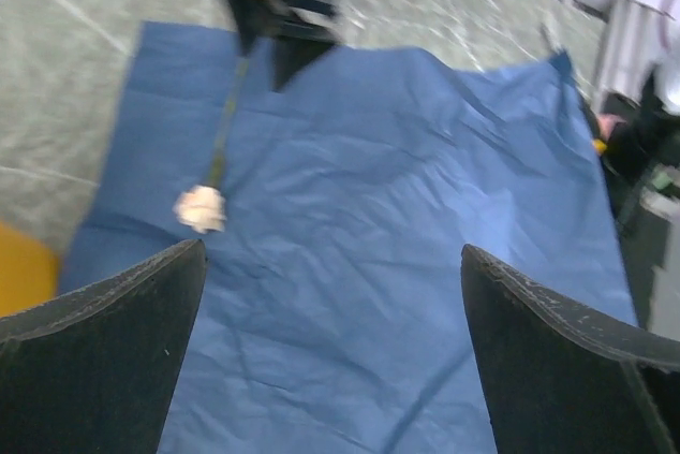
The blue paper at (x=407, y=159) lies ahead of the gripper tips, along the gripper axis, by 28.6 cm.
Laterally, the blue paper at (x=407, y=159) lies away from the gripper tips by 6.7 cm to the right.
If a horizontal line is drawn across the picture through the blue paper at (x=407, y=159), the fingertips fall below it.
